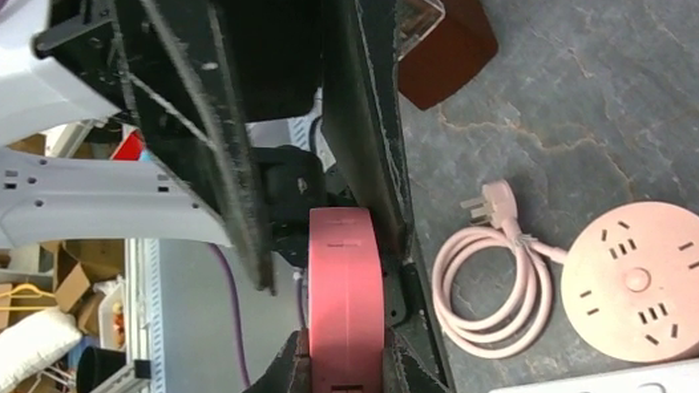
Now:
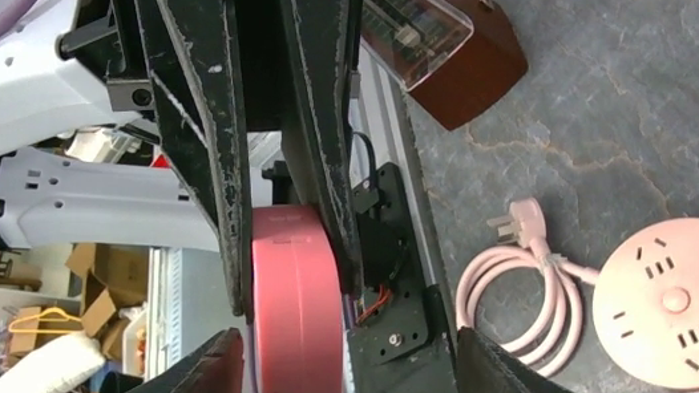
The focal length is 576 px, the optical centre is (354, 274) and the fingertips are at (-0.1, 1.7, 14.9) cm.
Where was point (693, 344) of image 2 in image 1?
[652, 321]
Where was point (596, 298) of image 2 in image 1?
[564, 276]
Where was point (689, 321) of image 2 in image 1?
[649, 300]
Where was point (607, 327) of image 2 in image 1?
[575, 304]
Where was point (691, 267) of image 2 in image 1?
[651, 248]
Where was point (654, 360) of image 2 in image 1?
[617, 335]
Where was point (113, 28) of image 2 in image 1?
[91, 26]
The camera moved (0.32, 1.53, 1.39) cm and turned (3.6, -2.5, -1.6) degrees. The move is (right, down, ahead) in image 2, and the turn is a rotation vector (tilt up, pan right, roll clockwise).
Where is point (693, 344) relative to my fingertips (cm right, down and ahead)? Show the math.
Match in image 1: (652, 321)
Lens distortion: small
Without the rotation = (652, 321) rotated by (-3.6, 2.5, 1.6) degrees = (685, 368)
Disparity in y = 368 − 344 = 24 px
Pixels from centre = 368 − 274 = 94 px
Depth = (focal length × move down − pixels from centre × move ahead) / disparity = (576 × 1.53 − 94 × 1.39) / 24 = (881.28 − 130.66) / 24 = 750.62 / 24 = 31.3 cm
Right of the camera = (x − centre x) × depth / focal length = (693 − 354) × 31.3 / 576 = 18.4 cm
Down from the camera = (y − centre y) × depth / focal length = (344 − 274) × 31.3 / 576 = 3.8 cm
Offset = (right, down, depth) − fingertips = (18.4, 3.8, 31.3) − (-0.1, 1.7, 14.9) = (18.5, 2.1, 16.4) cm
Between the fingers? no
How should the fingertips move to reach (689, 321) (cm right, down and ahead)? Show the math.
Match in image 1: (649, 300)
Lens distortion: small
Without the rotation = (649, 300) rotated by (-3.6, 2.5, 1.6) degrees = (682, 346)
Disparity in y = 346 − 321 = 25 px
Pixels from centre = 346 − 274 = 72 px
Depth = (focal length × move down − pixels from centre × move ahead) / disparity = (576 × 1.53 − 72 × 1.39) / 25 = (881.28 − 100.08) / 25 = 781.2 / 25 = 31.2 cm
Right of the camera ≈ 18.3 cm
Down from the camera ≈ 2.6 cm
Offset = (right, down, depth) − fingertips = (18.3, 2.6, 31.2) − (-0.1, 1.7, 14.9) = (18.4, 0.9, 16.3) cm
Between the fingers? no
